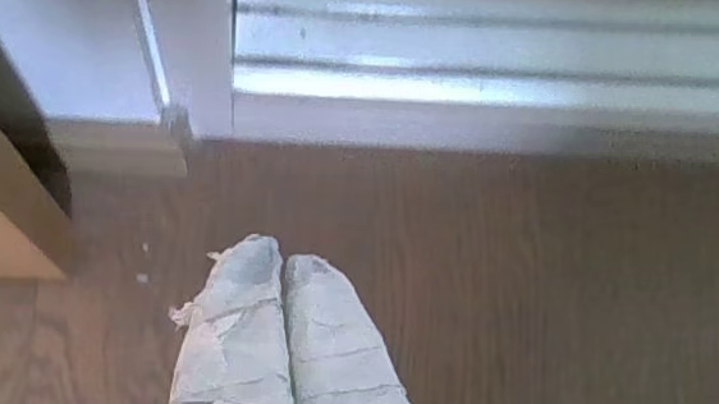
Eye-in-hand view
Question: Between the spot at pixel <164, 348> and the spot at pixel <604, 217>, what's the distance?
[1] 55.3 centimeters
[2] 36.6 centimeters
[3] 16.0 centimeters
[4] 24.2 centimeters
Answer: 2

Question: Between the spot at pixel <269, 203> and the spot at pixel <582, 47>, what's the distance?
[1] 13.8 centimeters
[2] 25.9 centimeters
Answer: 2

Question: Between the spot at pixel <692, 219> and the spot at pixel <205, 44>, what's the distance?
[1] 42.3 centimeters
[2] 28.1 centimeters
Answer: 1

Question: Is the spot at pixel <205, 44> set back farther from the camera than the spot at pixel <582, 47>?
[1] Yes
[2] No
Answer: 2

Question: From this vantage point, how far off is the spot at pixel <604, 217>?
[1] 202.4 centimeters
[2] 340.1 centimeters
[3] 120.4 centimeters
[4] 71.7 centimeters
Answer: 4

